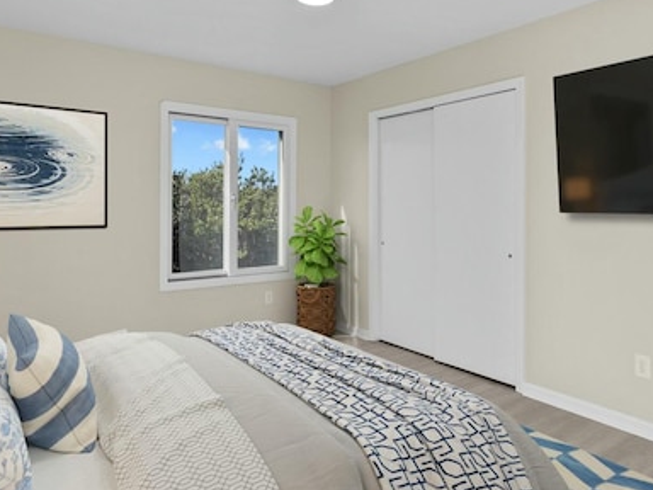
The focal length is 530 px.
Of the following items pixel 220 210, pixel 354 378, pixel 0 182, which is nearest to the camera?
pixel 354 378

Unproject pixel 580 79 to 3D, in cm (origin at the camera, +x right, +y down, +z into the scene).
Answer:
(156, -101, 305)

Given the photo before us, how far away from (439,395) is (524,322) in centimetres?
187

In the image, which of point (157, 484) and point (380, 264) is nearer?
point (157, 484)

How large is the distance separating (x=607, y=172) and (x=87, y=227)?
3.71 metres

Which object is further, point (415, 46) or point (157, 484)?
point (415, 46)

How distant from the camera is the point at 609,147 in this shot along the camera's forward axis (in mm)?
2951

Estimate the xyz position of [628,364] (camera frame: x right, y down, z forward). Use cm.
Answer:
(179, 70, 306)

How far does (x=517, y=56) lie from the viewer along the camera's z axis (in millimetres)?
3536

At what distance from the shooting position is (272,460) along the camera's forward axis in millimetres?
1608

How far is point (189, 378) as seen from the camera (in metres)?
2.10

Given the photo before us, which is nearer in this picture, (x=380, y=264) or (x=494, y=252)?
(x=494, y=252)

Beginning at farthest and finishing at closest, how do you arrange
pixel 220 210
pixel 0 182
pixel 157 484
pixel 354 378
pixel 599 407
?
pixel 220 210 → pixel 0 182 → pixel 599 407 → pixel 354 378 → pixel 157 484

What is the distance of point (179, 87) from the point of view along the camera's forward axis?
4511 millimetres

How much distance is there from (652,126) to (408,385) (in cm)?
197

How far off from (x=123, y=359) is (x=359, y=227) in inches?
124

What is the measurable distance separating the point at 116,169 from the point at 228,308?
156 cm

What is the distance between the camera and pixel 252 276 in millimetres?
5055

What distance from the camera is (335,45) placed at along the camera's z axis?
4000 millimetres

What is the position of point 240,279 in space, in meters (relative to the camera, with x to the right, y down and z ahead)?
(-0.78, 0.31, 4.99)

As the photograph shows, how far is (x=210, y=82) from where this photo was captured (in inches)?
184

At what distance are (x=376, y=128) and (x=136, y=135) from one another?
6.92 ft

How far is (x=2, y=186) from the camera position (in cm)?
386
